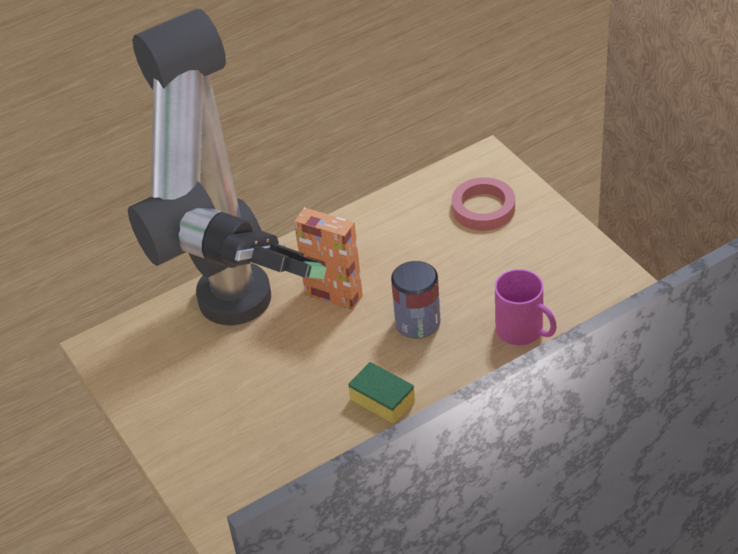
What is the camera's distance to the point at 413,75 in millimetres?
4346

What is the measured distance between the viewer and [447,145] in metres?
4.114

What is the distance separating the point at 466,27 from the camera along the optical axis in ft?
14.735

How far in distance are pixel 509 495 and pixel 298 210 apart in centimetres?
205.4

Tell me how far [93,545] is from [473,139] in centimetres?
159.1

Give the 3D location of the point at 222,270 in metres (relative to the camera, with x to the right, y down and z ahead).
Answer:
(-0.235, -0.010, 2.348)

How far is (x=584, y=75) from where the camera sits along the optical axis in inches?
168.77

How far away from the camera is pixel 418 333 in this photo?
2.343 metres

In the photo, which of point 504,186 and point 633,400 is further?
point 504,186

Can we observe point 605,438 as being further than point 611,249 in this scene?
No

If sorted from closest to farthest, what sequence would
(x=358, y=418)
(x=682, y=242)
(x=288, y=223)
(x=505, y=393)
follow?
(x=505, y=393)
(x=358, y=418)
(x=682, y=242)
(x=288, y=223)

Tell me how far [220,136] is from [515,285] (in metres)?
0.527

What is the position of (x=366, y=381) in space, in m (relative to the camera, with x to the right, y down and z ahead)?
(-0.004, 0.161, 2.251)

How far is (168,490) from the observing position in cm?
218.1

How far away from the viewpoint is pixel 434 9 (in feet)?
14.999

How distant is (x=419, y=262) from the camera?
232.0 cm

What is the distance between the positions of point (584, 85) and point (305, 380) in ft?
7.197
